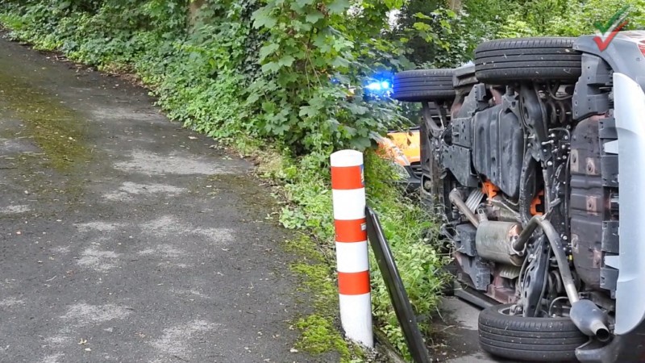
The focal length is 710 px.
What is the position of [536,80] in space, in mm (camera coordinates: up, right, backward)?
(664, 1404, -4672)

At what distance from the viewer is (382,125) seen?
788 cm

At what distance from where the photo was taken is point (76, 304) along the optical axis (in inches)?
173

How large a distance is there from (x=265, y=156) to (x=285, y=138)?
1.22 ft

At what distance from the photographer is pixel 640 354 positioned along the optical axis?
12.7ft

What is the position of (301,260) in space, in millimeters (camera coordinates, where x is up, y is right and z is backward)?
(-584, -151, -5234)

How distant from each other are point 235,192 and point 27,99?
14.6ft

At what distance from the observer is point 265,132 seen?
25.9ft

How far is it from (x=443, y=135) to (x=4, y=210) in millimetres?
3905

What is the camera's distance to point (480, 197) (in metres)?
6.12

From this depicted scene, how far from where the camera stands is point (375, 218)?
163 inches

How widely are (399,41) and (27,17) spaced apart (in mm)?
9278

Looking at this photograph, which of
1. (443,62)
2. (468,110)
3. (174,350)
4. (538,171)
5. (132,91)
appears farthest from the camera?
(443,62)

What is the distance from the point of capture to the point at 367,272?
163 inches

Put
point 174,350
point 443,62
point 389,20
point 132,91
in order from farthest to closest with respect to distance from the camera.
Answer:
point 443,62
point 132,91
point 389,20
point 174,350

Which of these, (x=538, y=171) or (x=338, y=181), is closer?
(x=338, y=181)

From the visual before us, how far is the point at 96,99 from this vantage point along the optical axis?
32.6ft

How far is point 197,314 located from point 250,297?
403 millimetres

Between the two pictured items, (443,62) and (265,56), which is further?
(443,62)

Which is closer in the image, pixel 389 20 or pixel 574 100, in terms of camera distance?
pixel 574 100

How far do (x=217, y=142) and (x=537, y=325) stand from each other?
468 centimetres

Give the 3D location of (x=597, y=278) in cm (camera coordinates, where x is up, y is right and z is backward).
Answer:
(-56, 158, -409)

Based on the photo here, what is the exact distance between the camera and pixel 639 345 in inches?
150
